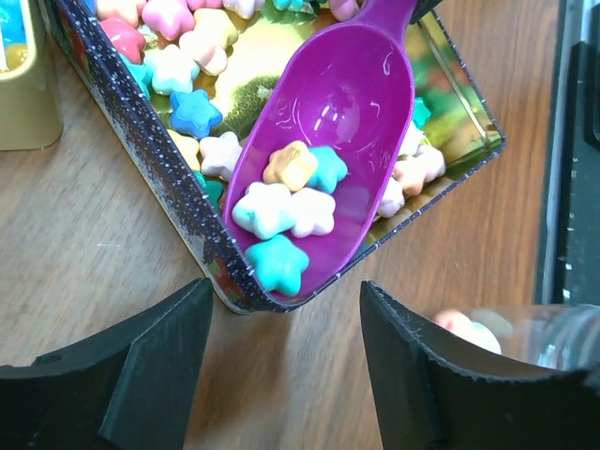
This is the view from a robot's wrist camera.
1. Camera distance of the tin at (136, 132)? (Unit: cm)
13.9 cm
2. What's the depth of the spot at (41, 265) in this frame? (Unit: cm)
14.4 cm
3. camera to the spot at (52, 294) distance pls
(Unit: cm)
14.4 cm
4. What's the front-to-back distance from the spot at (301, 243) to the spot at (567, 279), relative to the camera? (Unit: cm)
13.1 cm
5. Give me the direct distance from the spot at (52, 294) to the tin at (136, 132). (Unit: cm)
7.3 cm
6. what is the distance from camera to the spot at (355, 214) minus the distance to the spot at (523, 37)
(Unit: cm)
-18.7 cm
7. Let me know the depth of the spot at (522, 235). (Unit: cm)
27.7 cm
